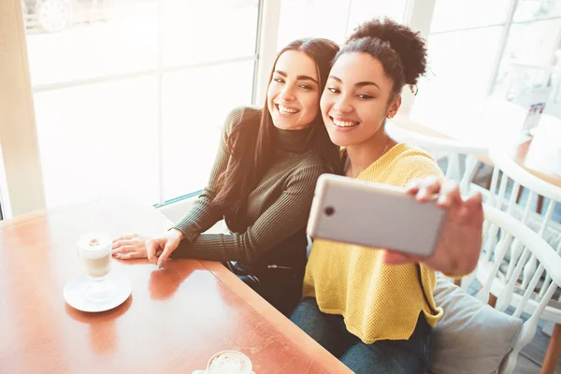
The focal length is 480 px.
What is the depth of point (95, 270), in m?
0.996
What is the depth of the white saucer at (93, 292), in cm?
99.0
